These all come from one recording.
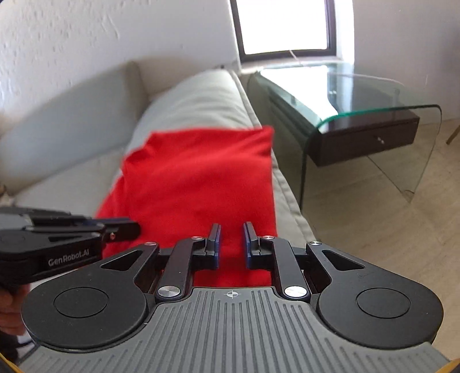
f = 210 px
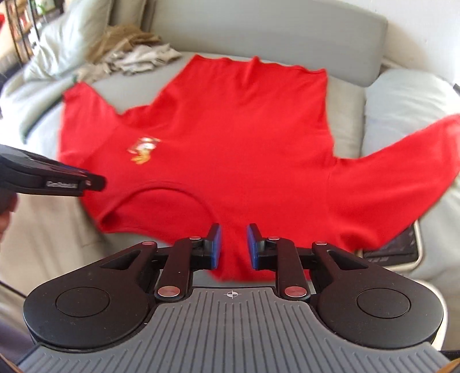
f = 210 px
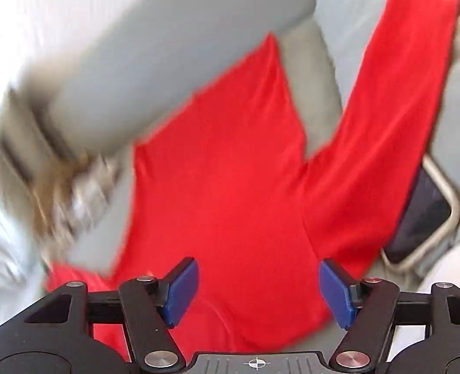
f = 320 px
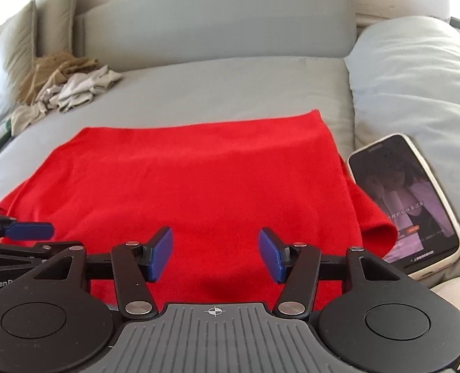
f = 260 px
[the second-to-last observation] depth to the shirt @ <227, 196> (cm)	44
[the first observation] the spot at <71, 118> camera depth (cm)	53
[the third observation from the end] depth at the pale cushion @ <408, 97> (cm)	34
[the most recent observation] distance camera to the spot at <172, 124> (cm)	40
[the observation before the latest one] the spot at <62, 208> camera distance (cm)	84
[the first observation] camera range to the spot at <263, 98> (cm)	71
